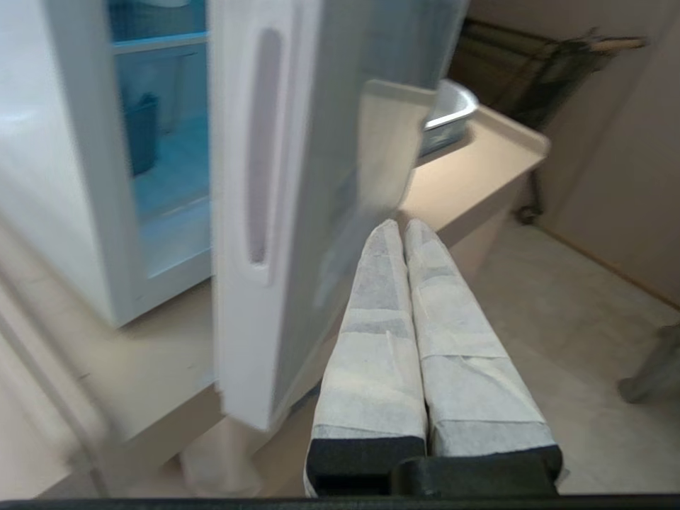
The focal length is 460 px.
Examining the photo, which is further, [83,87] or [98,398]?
[98,398]

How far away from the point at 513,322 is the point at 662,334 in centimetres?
70.3

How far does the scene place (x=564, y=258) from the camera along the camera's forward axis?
2.16 m

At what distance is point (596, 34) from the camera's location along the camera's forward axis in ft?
5.69

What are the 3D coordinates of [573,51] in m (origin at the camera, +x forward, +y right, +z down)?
(1.477, 0.767, -0.669)

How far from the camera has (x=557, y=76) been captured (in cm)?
162.4

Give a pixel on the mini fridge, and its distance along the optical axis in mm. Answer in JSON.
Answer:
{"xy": [0, 142], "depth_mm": 378}

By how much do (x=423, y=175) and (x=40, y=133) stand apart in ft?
1.79

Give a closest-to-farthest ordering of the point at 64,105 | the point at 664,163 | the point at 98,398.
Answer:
1. the point at 64,105
2. the point at 98,398
3. the point at 664,163

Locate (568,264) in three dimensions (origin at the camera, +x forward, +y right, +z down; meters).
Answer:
(2.136, 1.089, 0.044)

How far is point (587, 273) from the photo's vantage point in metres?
2.12

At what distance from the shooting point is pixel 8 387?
0.37 metres

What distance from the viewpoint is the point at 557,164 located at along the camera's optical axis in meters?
2.06

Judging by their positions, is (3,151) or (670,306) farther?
(670,306)

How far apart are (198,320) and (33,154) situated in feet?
0.63

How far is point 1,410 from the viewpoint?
1.167 ft

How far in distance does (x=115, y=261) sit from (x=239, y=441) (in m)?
0.49

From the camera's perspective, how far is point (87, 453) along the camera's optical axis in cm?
33.5
